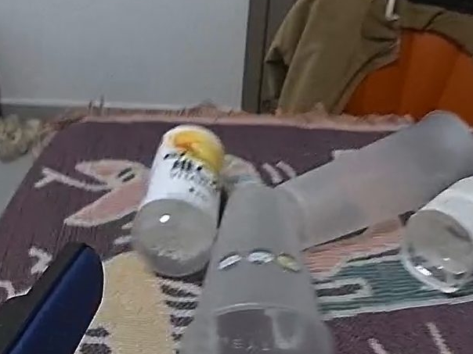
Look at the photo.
How wide do my fingers need to spread to hold the bottle seen at (178, 216)? -> 2.2 inches
Depth estimate for the bottle seen at (178, 216), please. -> 13.1 inches
Give me the depth of the labelled cup seen at (391, 177). -> 15.9 inches
